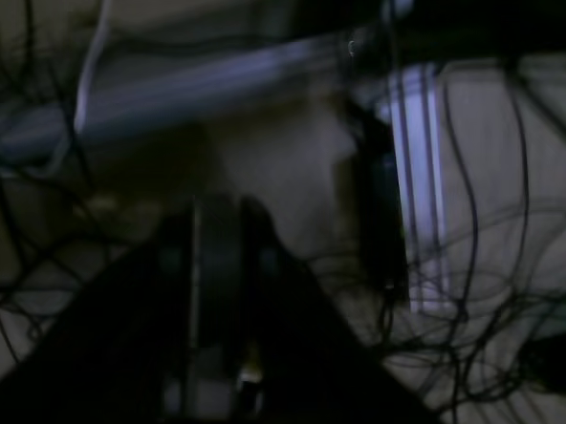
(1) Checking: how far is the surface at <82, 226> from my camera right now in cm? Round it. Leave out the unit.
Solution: 83
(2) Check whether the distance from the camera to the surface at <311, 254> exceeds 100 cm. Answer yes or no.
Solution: No
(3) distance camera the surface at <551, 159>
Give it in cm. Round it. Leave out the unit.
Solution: 88
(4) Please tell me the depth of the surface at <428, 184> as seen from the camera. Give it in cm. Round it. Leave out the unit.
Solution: 83
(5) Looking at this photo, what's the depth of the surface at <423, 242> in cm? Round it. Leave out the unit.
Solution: 84
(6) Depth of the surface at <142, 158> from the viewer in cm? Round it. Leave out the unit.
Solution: 81
